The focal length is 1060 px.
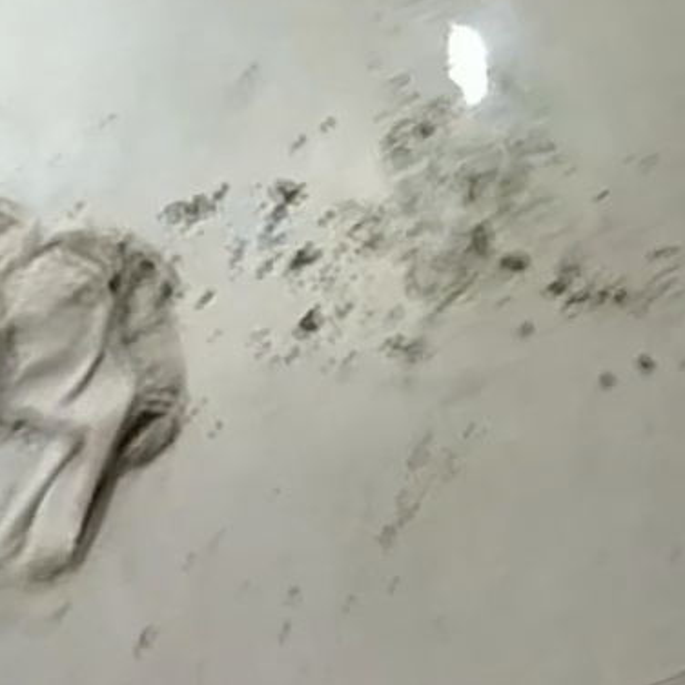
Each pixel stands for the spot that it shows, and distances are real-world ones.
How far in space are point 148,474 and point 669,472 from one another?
0.869 ft

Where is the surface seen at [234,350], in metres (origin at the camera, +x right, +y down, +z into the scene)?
(-0.058, 0.004, 0.576)

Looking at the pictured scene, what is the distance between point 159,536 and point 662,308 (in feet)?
0.934

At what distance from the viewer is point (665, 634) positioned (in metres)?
0.516

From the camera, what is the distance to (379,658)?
1.716 feet

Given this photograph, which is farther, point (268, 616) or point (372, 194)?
point (372, 194)

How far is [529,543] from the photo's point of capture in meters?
0.535

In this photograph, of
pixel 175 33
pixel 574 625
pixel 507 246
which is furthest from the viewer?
pixel 175 33

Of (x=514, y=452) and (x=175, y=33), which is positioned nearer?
(x=514, y=452)

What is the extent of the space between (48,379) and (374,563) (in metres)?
0.195

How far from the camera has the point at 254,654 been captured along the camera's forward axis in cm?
52.6

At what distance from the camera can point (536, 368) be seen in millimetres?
555

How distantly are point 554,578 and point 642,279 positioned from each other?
0.163 metres

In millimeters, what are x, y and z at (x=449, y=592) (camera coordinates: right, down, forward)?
(53, 123, 531)

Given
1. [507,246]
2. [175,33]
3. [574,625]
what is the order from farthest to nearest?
[175,33]
[507,246]
[574,625]

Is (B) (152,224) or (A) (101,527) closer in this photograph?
(A) (101,527)

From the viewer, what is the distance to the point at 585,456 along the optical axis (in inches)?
21.34

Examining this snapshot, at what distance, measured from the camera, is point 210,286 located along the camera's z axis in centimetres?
58.9

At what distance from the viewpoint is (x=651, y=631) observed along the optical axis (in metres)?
0.518

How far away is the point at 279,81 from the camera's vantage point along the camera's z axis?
0.634 meters

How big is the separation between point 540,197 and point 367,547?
21.4 centimetres

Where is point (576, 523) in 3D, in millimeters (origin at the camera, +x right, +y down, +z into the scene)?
(118, 91, 535)

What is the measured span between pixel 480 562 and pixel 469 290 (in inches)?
5.63
